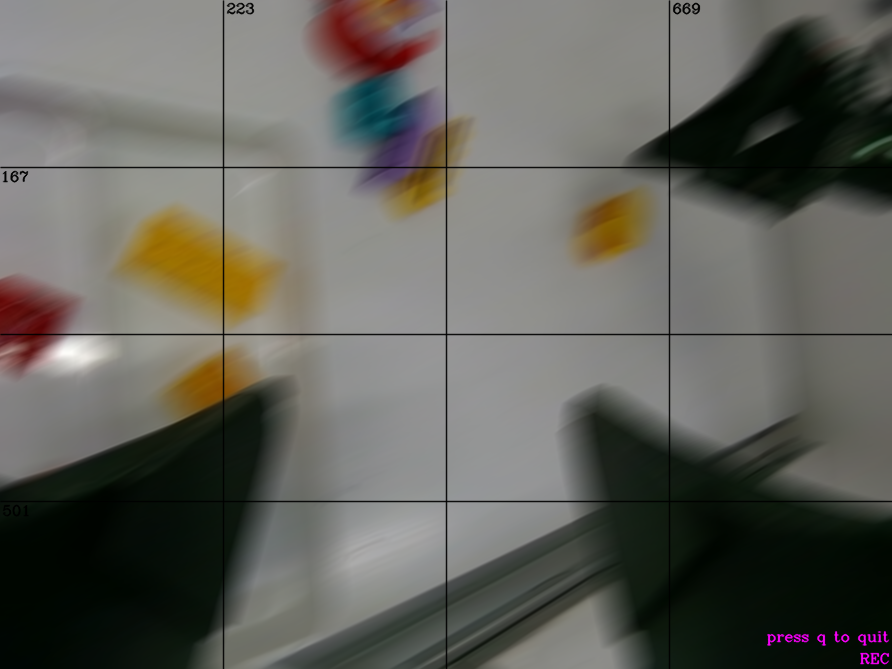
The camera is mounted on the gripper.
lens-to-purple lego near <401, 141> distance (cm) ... 34.9
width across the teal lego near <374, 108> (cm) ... 3.8
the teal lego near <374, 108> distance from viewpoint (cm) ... 35.5
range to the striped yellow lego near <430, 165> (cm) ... 36.3
